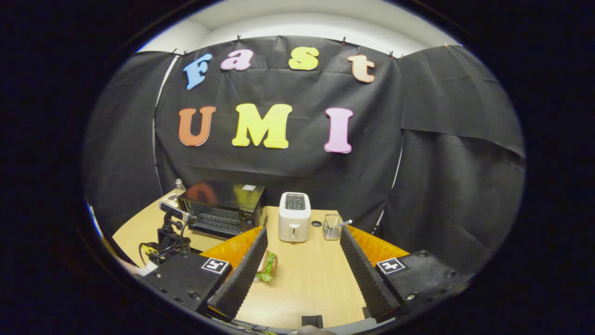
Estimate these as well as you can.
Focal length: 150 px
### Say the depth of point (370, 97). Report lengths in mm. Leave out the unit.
771

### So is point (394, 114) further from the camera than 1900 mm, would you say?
no

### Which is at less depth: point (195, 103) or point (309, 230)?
point (309, 230)

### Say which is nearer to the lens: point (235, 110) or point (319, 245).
point (319, 245)

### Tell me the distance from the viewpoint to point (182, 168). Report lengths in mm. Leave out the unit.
868

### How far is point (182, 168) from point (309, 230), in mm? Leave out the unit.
1024

